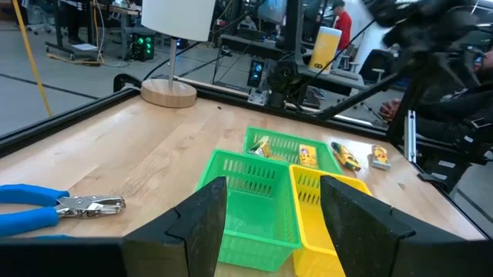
Question: Lining up with the pliers @ [62, 206] — what's the left/right and up/down move for the gripper in centimetres? Reply in plain English.
Answer: Depth aside, aligning with the pliers @ [62, 206] needs a move of 20.8 cm left and 9.9 cm down.

Question: how much do we shift the wrist sideways to center the fingers on the small green tray @ [285, 142]
(Unit: centimetres) Reply in plain English.
Answer: The side-to-side move that centers the gripper on the small green tray @ [285, 142] is 5.8 cm right.

Question: In the direction the gripper is pointing, how far off is the small green tray @ [285, 142] in centimetres? Reply in plain English.
Answer: Only counting the approach direction, the small green tray @ [285, 142] is forward of the fingertip plane by 34.8 cm.

Question: In gripper-forward terms, how far away is the pliers @ [62, 206] from the tips in centimetres? Reply in plain English.
Answer: In the pointing direction, the distance still to close between the jaws and the pliers @ [62, 206] is 12.5 cm.

